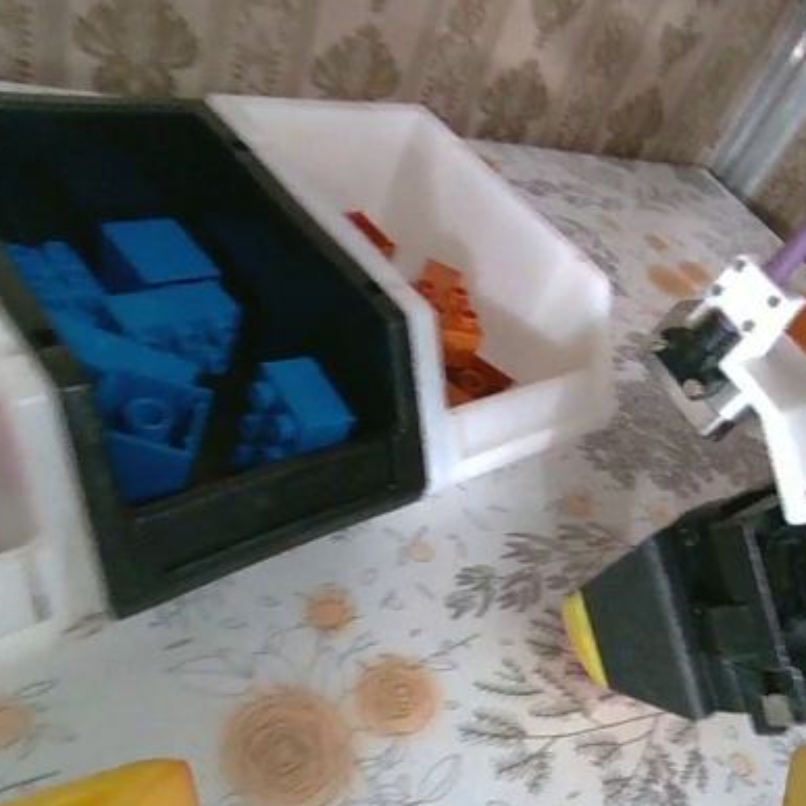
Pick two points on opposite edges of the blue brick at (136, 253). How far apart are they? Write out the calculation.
Real span ≈ 3.6 cm
Edge pixels: (103, 259), (195, 245)
Apparent span = √((195 − 103)² + (259 − 245)²) = 93 px
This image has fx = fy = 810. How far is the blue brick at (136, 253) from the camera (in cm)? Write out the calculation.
Depth = focal length × real span / apparent span = 810 × 3.6 / 93 = 31.4 cm
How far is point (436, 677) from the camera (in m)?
0.284
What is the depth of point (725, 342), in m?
0.235
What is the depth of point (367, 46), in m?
0.528
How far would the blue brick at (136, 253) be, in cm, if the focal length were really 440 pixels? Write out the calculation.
Depth = focal length × real span / apparent span = 440 × 3.6 / 93 = 17.0 cm
